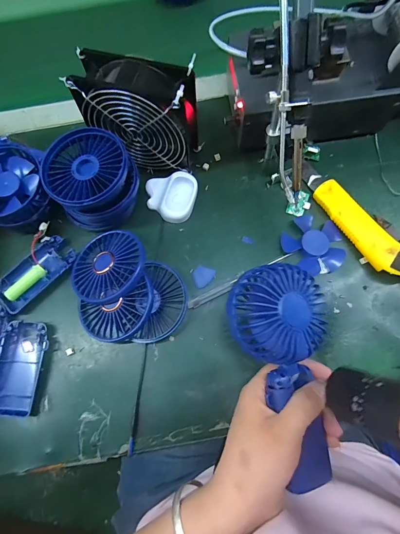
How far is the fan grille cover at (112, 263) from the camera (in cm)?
34.5
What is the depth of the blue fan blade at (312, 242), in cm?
35.8
